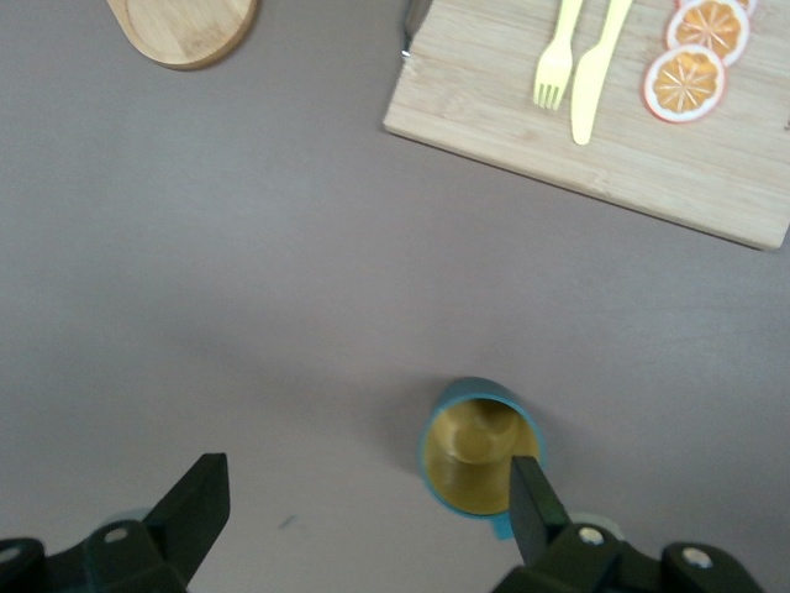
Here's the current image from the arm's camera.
Query: How far apart are the jaw tips and the board at (x=711, y=176)?
Result: 365 mm
Query: For the cup at (x=478, y=426), what's the left/right correction for the gripper?
Result: right: 77 mm
Query: How far away along the pointing direction is the cup at (x=478, y=426) from the gripper fingertips?
Result: 234 mm
